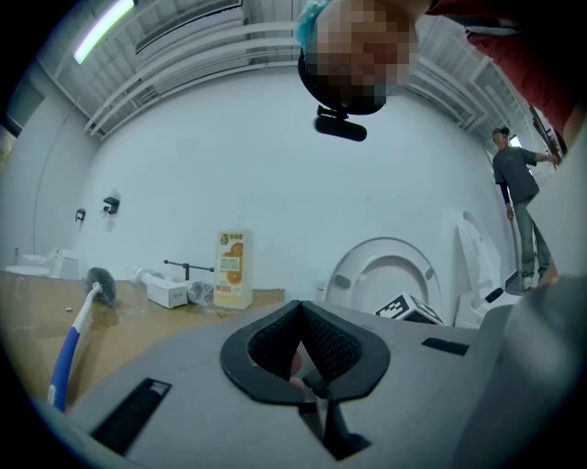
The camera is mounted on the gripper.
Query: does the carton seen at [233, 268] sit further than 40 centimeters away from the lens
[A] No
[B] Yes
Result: [A] No
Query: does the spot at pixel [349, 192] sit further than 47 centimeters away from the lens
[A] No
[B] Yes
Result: [B] Yes
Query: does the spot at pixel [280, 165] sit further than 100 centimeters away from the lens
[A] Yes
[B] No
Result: [B] No
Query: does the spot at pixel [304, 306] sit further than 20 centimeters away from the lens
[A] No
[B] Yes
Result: [A] No
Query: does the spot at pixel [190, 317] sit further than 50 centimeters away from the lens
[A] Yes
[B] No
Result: [B] No
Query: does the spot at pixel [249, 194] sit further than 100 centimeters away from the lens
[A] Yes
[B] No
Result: [B] No
